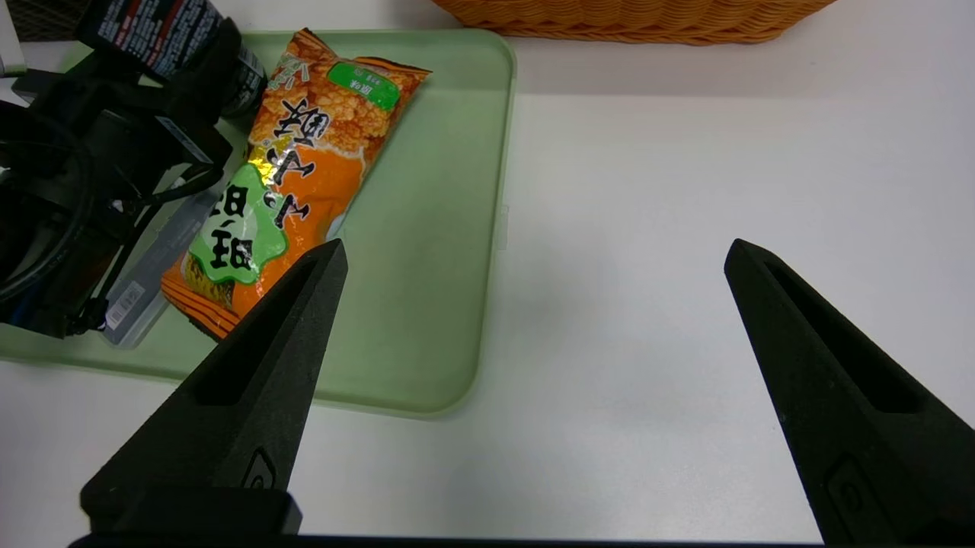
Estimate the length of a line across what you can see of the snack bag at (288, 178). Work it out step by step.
Physical span: about 20.2 cm
Endpoints: (201, 327), (359, 58)
Span in the image = sqrt((359 - 201)^2 + (327 - 58)^2) = 312 px
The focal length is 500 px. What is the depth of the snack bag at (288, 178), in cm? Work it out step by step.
Depth = focal length * physical span / span in the image = 500 * 20.2 / 312 = 32.4 cm
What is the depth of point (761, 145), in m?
0.31
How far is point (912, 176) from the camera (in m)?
0.29
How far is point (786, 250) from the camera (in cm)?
29.5
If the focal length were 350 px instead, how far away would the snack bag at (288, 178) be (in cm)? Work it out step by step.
Depth = focal length * physical span / span in the image = 350 * 20.2 / 312 = 22.7 cm
